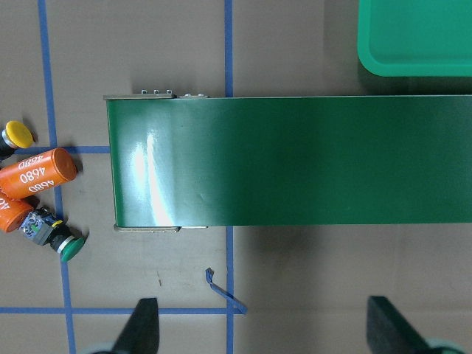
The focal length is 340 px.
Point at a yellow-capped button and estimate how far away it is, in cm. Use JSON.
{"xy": [18, 134], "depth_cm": 44.4}
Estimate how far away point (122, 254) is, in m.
0.49
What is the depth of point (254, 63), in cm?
44.9
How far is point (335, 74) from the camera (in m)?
0.45
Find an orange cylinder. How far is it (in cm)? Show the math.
Pixel: (51, 169)
Edges: (30, 157), (42, 189)
Size in the image = sqrt((42 - 30)^2 + (189 - 157)^2) = 34 px
Physical size ≈ 4.4 cm
Distance = focal length * physical size / size in the image = 340 * 4.4 / 34 = 44.0 cm
